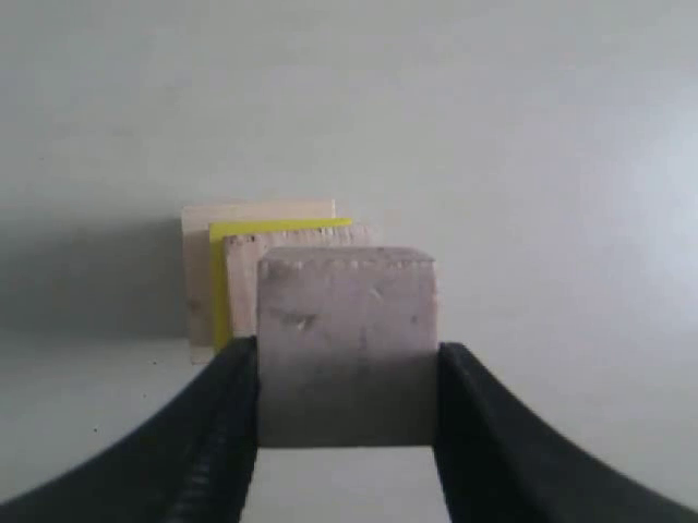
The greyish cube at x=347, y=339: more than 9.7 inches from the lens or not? no
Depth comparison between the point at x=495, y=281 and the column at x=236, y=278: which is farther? the point at x=495, y=281
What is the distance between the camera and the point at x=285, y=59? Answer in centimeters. 36.6 centimeters
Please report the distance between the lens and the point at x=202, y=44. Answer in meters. 0.354 meters
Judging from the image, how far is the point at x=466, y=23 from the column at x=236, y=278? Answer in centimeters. 30.8 centimeters
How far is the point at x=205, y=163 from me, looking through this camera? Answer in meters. 0.352 meters
